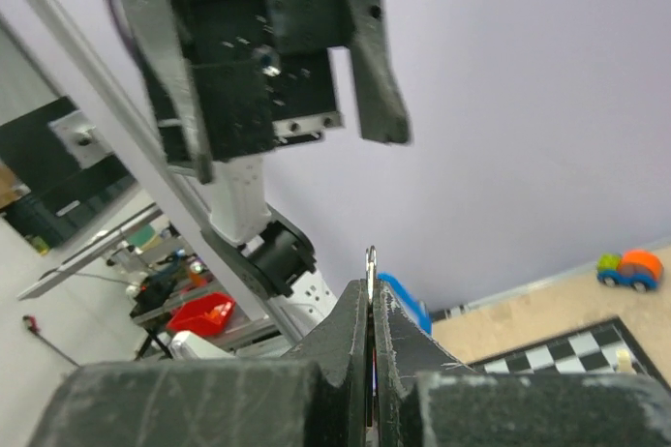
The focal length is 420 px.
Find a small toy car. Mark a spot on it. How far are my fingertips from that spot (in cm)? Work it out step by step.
Where the fingertips would meet: at (369, 312), depth ≈ 14.8 cm
Small toy car: at (633, 270), depth ≈ 71.5 cm
Forward = object depth - fingertip depth = 71.5 - 14.8 = 56.7 cm
Right of the fingertips ≈ 44.6 cm
Down from the fingertips ≈ 2.9 cm
Total distance = sqrt(forward^2 + right^2 + down^2) = sqrt(56.7^2 + 44.6^2 + 2.9^2) = 72.2 cm
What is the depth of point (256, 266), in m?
0.534
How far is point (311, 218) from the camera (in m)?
0.857
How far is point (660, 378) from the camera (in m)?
0.575
